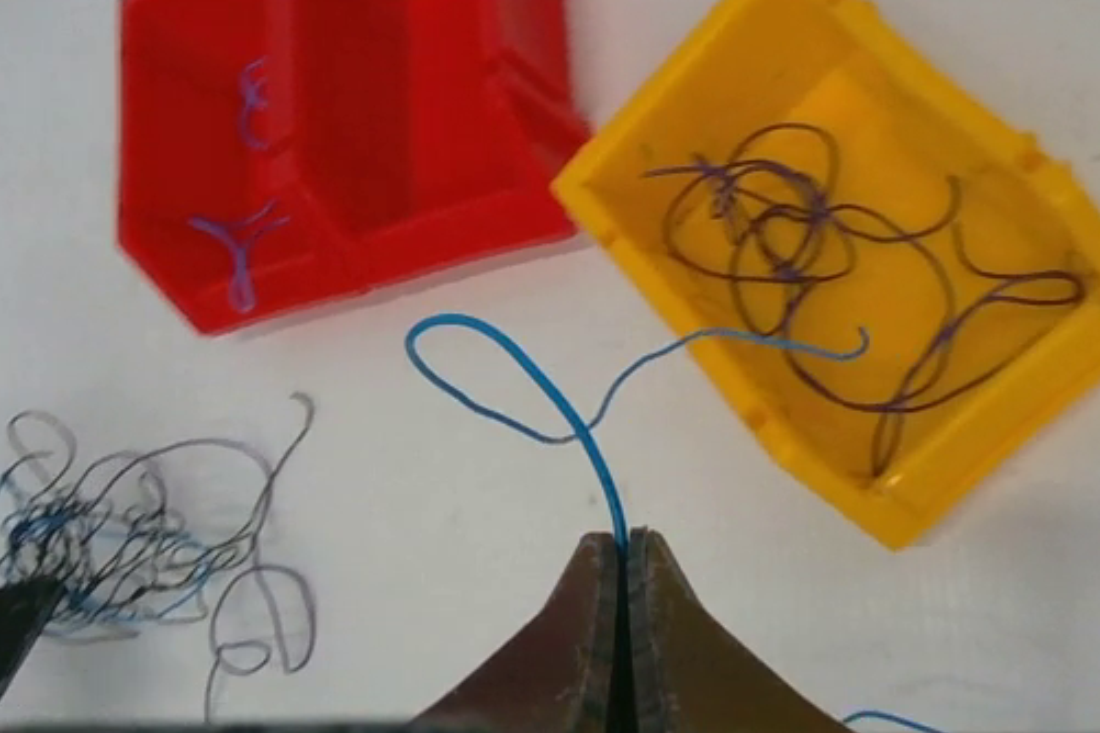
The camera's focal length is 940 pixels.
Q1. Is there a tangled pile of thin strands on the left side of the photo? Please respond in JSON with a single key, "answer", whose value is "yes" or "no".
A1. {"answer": "yes"}

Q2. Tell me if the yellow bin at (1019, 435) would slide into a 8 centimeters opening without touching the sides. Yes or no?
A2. No

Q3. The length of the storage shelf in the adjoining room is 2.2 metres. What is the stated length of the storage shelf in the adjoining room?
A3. 2.2 metres

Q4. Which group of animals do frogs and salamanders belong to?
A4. Amphibians

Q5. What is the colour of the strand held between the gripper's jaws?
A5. The strand held between the jaws is blue.

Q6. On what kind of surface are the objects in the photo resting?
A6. The objects are resting on a plain, whitish, flat surface.

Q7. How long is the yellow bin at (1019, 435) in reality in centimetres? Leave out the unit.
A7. 18.2

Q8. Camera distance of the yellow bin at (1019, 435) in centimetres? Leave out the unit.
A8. 31.5

